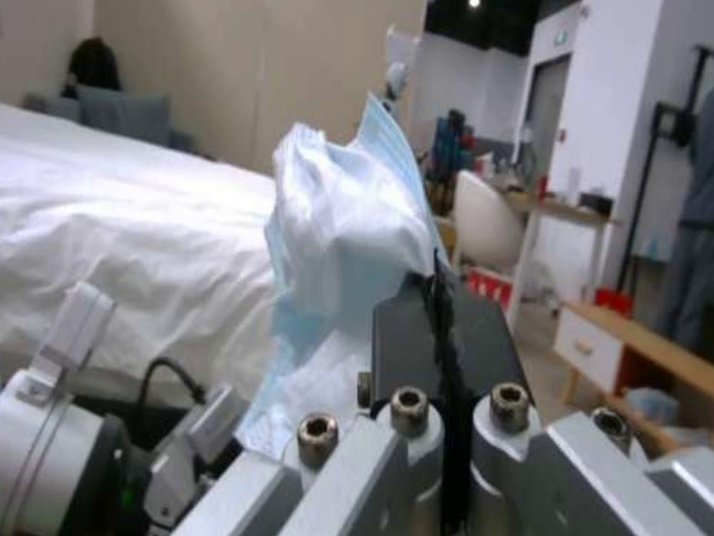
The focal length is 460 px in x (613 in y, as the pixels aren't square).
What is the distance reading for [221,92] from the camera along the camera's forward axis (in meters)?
3.88

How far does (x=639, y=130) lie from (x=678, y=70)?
1.444 feet

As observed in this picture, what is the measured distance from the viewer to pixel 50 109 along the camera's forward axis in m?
3.25

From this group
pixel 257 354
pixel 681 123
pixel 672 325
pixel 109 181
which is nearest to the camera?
pixel 257 354

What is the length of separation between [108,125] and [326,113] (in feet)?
5.35

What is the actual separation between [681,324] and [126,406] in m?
2.55

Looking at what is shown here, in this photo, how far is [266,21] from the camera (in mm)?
3853

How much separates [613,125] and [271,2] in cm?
289.6

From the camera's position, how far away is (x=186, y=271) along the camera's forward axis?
0.75 meters

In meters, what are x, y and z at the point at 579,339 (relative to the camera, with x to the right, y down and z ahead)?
(1.068, 0.259, 2.126)

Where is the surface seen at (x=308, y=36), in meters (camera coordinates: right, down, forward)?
(-0.401, -1.447, 3.895)

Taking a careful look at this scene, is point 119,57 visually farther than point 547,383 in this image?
Yes

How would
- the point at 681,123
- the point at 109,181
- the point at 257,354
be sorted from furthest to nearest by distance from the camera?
the point at 681,123
the point at 109,181
the point at 257,354

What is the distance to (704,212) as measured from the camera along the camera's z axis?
7.384 feet

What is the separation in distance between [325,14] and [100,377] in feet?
11.77

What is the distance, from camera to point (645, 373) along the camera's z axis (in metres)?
1.82

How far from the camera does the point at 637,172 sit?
3.48 m

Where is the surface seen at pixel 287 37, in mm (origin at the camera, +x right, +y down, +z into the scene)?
(-570, -1434, 3885)

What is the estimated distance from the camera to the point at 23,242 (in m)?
0.71

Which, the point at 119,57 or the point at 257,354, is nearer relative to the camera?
the point at 257,354

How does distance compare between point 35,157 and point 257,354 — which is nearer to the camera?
point 257,354

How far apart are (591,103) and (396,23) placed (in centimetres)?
178.9

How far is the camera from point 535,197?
2.92m
